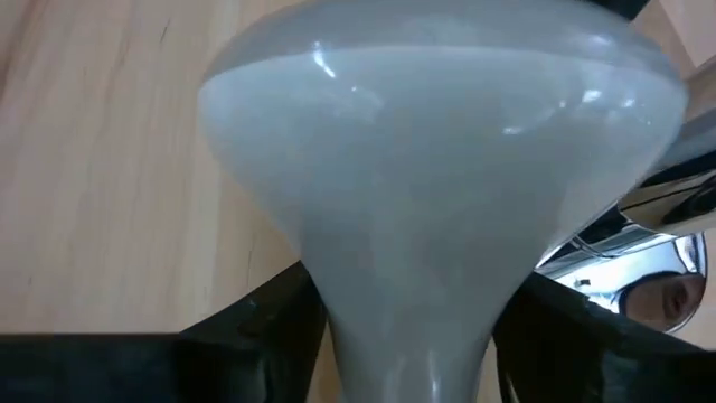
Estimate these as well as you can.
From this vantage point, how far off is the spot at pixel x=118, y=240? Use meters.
0.106m.
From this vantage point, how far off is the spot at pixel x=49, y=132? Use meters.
0.115m.
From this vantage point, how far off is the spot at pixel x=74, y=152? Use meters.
0.114m.
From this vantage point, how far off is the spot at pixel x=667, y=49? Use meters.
0.200m.
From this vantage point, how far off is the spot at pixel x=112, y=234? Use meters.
0.106m.
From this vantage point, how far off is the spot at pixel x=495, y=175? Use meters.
0.062m.
